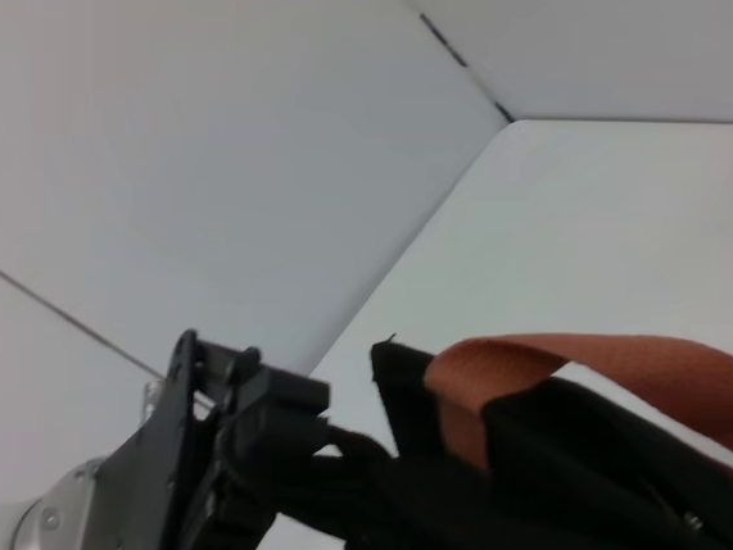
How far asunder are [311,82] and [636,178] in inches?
11.61

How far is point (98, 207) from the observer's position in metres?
0.634

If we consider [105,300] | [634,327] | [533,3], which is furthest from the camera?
[105,300]

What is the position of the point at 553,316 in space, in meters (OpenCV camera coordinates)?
(0.128, 0.028, 0.530)

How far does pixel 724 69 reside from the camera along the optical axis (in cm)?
48.9

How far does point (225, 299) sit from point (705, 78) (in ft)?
1.388

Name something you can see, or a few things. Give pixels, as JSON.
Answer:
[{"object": "bag", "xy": [578, 508]}, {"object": "strap", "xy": [655, 367]}]

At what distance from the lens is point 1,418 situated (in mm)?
633

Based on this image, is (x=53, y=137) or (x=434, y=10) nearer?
(x=53, y=137)

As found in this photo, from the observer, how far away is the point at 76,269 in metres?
0.636

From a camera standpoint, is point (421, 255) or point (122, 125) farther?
point (421, 255)

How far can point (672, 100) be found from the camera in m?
0.555

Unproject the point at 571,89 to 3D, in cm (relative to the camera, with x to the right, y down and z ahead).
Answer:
(16.8, -15.3, 63.8)

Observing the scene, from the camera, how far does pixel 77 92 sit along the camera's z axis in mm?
611

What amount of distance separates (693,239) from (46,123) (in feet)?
1.552

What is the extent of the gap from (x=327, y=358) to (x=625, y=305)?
317mm

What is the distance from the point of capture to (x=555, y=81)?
0.648 metres

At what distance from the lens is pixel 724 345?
16.41 inches
